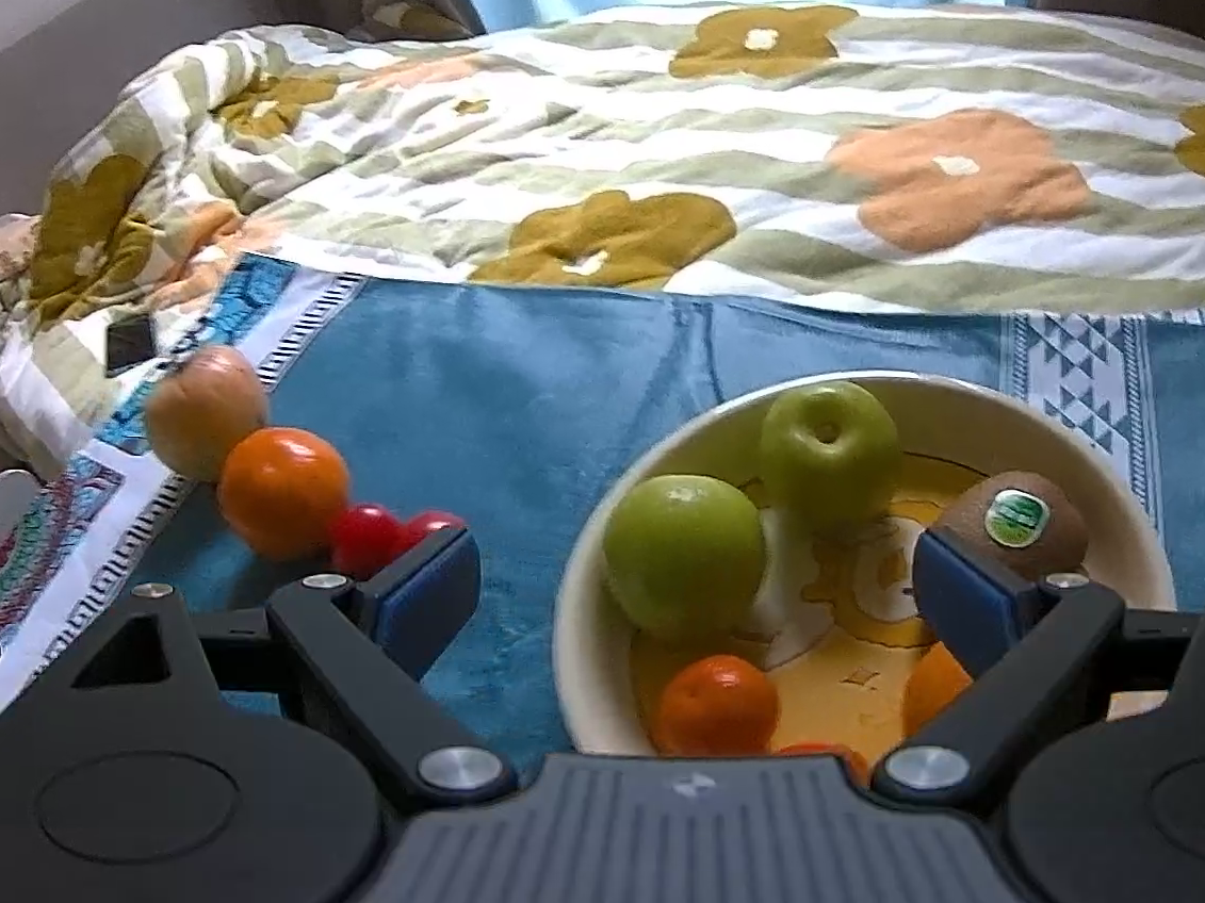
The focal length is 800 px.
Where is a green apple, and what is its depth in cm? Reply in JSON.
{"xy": [682, 543], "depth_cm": 24.8}
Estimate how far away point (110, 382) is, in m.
0.796
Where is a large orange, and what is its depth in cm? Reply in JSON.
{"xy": [286, 481], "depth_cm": 30.8}
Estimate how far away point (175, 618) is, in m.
0.075
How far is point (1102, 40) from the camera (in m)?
0.991
